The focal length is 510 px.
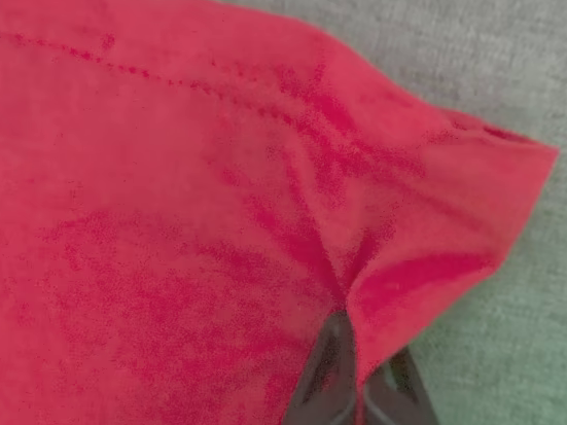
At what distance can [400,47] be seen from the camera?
117 millimetres

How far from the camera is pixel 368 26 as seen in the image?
11.9cm

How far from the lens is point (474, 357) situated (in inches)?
4.06

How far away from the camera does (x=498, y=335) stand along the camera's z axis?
0.103 metres

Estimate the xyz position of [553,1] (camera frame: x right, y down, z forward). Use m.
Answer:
(0.063, -0.049, 0.114)

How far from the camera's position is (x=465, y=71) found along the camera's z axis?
11.5 cm

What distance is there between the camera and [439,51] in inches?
4.58

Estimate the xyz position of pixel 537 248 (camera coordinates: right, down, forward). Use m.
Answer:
(0.055, 0.008, 0.105)

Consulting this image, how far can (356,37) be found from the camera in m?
0.119

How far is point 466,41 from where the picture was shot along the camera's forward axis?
0.116 meters

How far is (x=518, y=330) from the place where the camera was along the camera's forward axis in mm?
103
